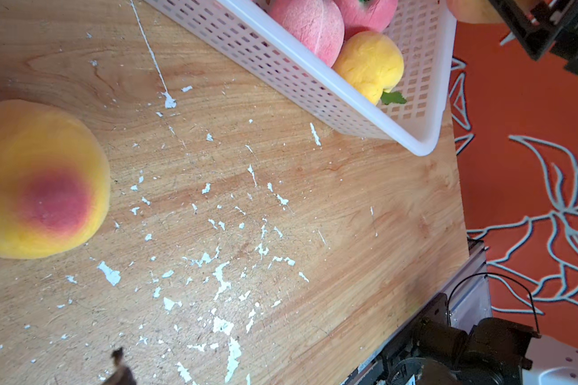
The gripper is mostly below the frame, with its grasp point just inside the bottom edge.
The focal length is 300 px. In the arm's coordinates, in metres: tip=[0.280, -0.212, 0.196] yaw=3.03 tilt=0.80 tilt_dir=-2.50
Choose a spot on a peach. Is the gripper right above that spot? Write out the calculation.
Peach: pixel (24, 157)
Where the gripper would land: (133, 289)
Offset right in the image ≈ -0.067 m
Offset up in the image ≈ 0.076 m
Image right, in the arm's axes = (cos(yaw), sin(yaw)) = (cos(3.03), sin(3.03)) = (-0.994, 0.111)
Image up, in the arm's axes = (-sin(yaw), cos(yaw)) = (-0.111, -0.994)
Move = offset right × image right + offset up × image up = -0.067 × (-0.994, 0.111) + 0.076 × (-0.111, -0.994) = (0.058, -0.083) m
Target = tip + move = (0.280, -0.212) + (0.058, -0.083) = (0.338, -0.295) m
Length of the move = √(0.058² + (-0.083)²) = 0.101 m
Lined up (within 0.02 m)? 0.101 ≥ 0.02, so no
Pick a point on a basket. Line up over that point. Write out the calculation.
Basket: pixel (196, 0)
Where the gripper would land: (133, 289)
Offset right in the image ≈ 0.021 m
Offset up in the image ≈ 0.190 m
Image right, in the arm's axes = (cos(yaw), sin(yaw)) = (cos(3.03), sin(3.03)) = (-0.994, 0.111)
Image up, in the arm's axes = (-sin(yaw), cos(yaw)) = (-0.111, -0.994)
Move = offset right × image right + offset up × image up = 0.021 × (-0.994, 0.111) + 0.190 × (-0.111, -0.994) = (-0.042, -0.187) m
Target = tip + move = (0.280, -0.212) + (-0.042, -0.187) = (0.238, -0.399) m
Length of the move = √((-0.042)² + (-0.187)²) = 0.192 m
Lined up before the move (within 0.02 m)? 0.192 ≥ 0.02, so no
